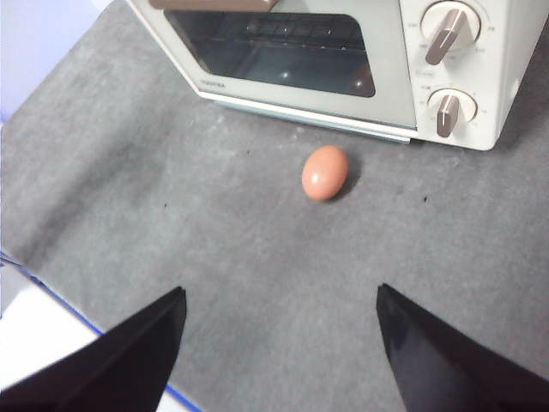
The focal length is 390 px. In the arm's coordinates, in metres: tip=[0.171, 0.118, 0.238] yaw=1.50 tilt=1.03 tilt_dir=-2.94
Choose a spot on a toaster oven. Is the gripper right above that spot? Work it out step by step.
Toaster oven: pixel (401, 70)
Going straight down, the gripper lands at: (398, 399)
Error right in the picture ~ 0.054 m
Error up in the picture ~ 0.211 m
Picture right, in the arm's axes = (cos(yaw), sin(yaw)) = (cos(1.50), sin(1.50)) = (0.071, 0.997)
Picture up, in the arm's axes = (-sin(yaw), cos(yaw)) = (-0.997, 0.071)
Move = error right * picture right + error up * picture up = 0.054 * (0.071, 0.997) + 0.211 * (-0.997, 0.071) = (-0.207, 0.069) m
New position = tip + move = (0.171, 0.118) + (-0.207, 0.069) = (-0.036, 0.187) m
Length of the move = sqrt((-0.207)**2 + 0.069**2) = 0.218 m
Lined up (within 0.02 m)? 0.218 >= 0.02, so no
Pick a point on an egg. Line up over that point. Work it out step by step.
Egg: pixel (327, 165)
Going straight down, the gripper lands at: (398, 399)
Error right in the picture ~ -0.029 m
Error up in the picture ~ 0.199 m
Picture right, in the arm's axes = (cos(yaw), sin(yaw)) = (cos(1.50), sin(1.50)) = (0.071, 0.997)
Picture up, in the arm's axes = (-sin(yaw), cos(yaw)) = (-0.997, 0.071)
Move = error right * picture right + error up * picture up = -0.029 * (0.071, 0.997) + 0.199 * (-0.997, 0.071) = (-0.200, -0.015) m
New position = tip + move = (0.171, 0.118) + (-0.200, -0.015) = (-0.029, 0.103) m
Length of the move = sqrt((-0.200)**2 + (-0.015)**2) = 0.201 m
Lined up before the move (within 0.02 m)? 0.201 >= 0.02, so no
